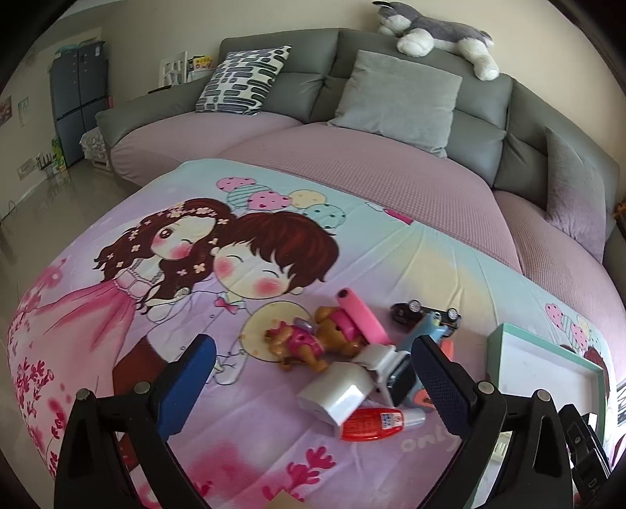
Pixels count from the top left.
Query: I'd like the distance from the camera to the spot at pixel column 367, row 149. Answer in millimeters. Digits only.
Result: 566
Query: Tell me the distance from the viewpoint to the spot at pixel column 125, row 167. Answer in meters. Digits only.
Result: 0.74
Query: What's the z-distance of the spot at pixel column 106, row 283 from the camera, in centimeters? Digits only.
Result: 22
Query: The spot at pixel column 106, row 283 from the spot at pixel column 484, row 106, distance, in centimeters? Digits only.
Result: 121
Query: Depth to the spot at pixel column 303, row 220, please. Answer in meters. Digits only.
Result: 0.32
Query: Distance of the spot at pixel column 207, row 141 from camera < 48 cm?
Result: nope
